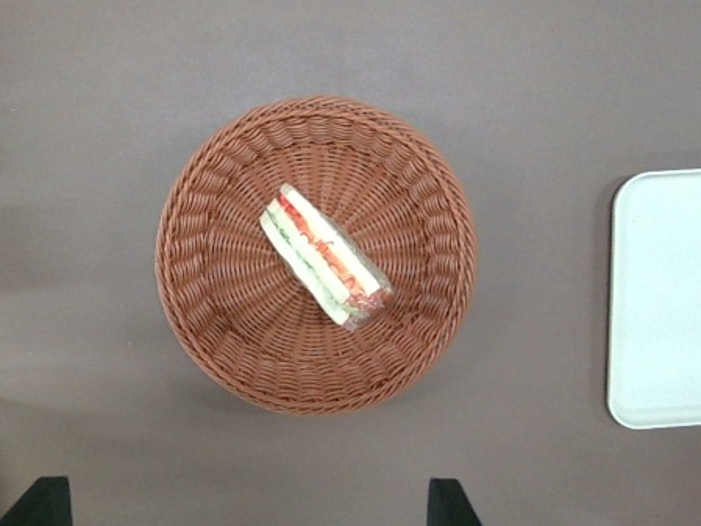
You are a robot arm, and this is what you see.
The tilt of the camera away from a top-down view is 9°.
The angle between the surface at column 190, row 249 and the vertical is 34°.
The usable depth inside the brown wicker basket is 4.6 centimetres.
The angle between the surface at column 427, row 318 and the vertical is 38°.
